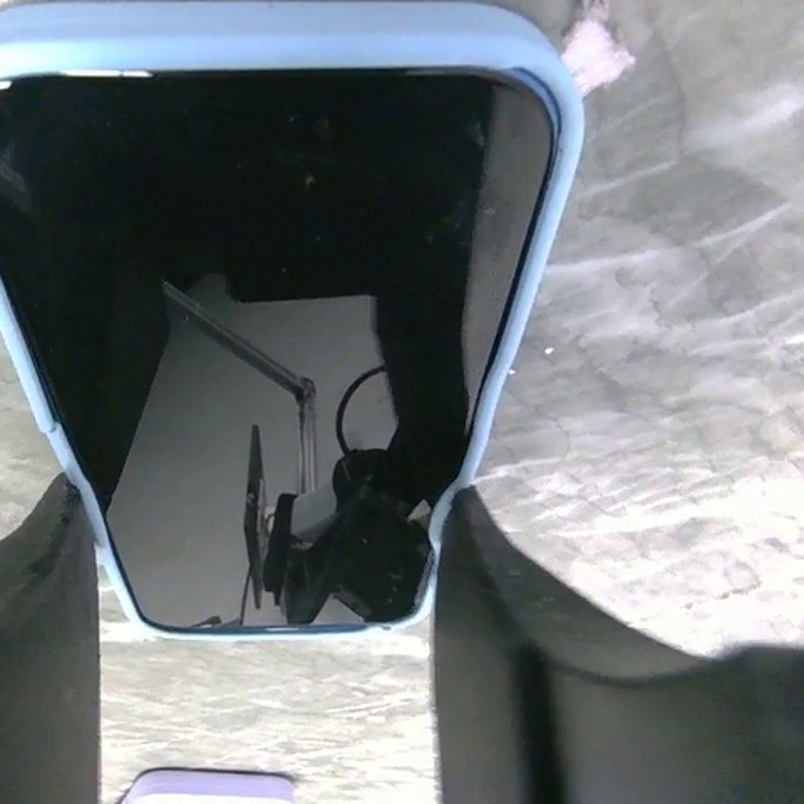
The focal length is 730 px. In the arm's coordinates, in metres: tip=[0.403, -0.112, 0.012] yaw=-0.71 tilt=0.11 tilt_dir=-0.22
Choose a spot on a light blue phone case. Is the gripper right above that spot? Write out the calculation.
Light blue phone case: pixel (54, 37)
Where the gripper would land: (286, 491)
Offset right in the picture ≈ -0.024 m
Offset up in the picture ≈ 0.092 m
Picture right, in the arm's axes = (cos(yaw), sin(yaw)) = (cos(-0.71), sin(-0.71)) = (0.758, -0.652)
Picture up, in the arm's axes = (-sin(yaw), cos(yaw)) = (0.652, 0.758)
Move = offset right × picture right + offset up × picture up = -0.024 × (0.758, -0.652) + 0.092 × (0.652, 0.758) = (0.042, 0.085) m
New position = tip + move = (0.403, -0.112) + (0.042, 0.085) = (0.445, -0.027) m
Length of the move = √(0.042² + 0.085²) = 0.095 m
Lined up (within 0.02 m)? 0.095 ≥ 0.02, so no
